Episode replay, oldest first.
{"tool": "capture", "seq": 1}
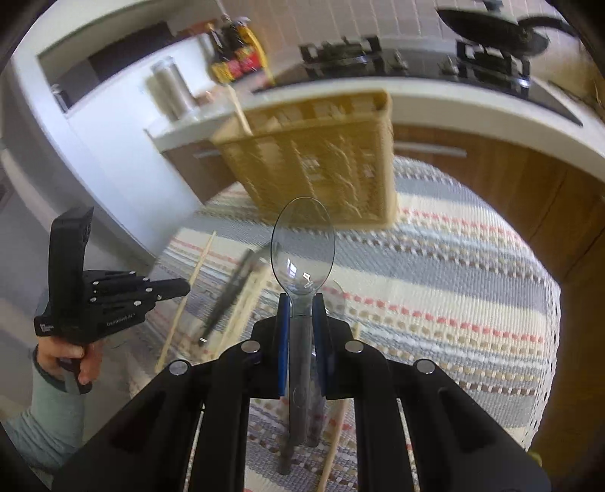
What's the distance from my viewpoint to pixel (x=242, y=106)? Approx. 38.9 cm
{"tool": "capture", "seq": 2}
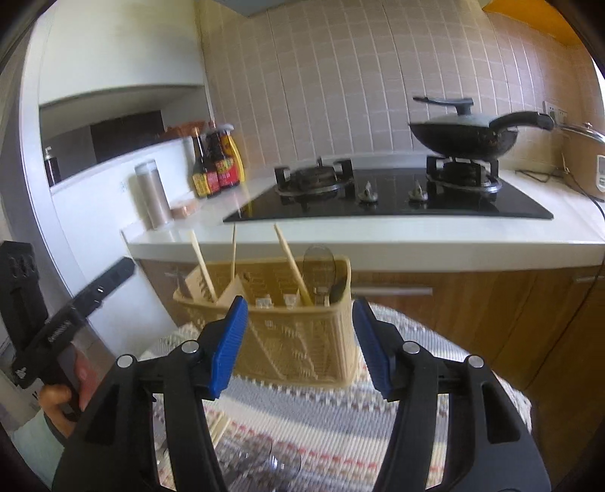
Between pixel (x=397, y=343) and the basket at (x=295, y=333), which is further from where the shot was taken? The basket at (x=295, y=333)
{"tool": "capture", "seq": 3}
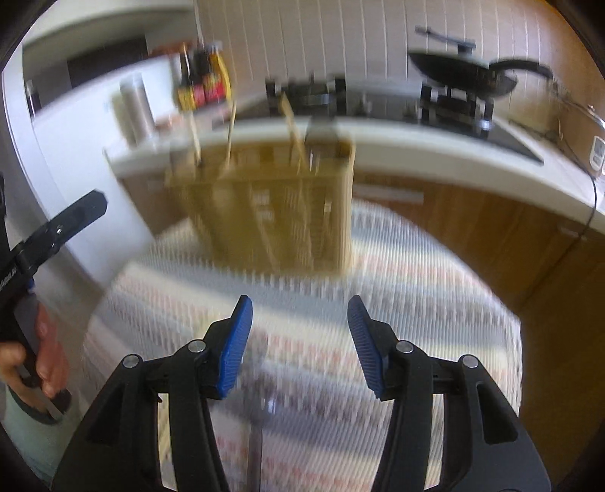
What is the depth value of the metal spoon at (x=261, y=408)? Approx. 18.0 cm
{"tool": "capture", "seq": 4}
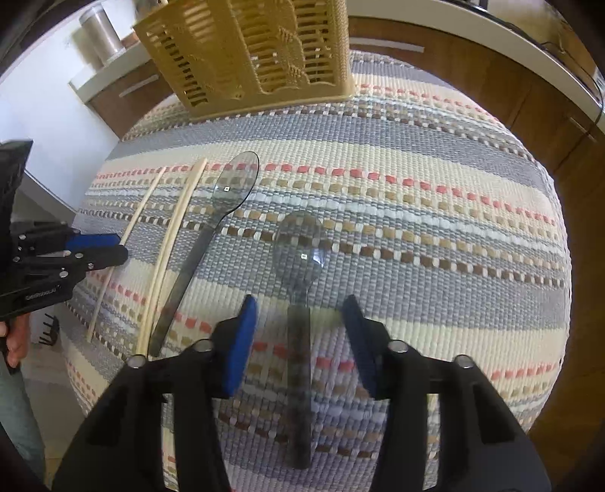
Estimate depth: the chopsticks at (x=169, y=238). Approx. 16.4 cm
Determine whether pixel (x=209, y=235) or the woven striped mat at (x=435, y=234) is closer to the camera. The woven striped mat at (x=435, y=234)
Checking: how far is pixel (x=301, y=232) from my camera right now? Approx. 15.0 cm
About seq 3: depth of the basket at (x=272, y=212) Approx. 20.7 cm
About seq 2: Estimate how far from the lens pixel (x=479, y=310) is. Approx. 32.7 cm
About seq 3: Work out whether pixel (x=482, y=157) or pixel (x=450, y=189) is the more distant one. Pixel (x=450, y=189)
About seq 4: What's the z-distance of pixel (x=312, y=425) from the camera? Approx. 10.6 cm
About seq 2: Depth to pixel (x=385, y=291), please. Approx. 35.6 cm
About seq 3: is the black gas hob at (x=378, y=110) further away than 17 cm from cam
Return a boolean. True
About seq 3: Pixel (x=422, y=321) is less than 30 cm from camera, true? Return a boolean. True
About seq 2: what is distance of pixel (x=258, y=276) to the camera Approx. 26.6 cm
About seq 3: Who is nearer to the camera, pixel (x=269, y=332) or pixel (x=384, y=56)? Pixel (x=269, y=332)
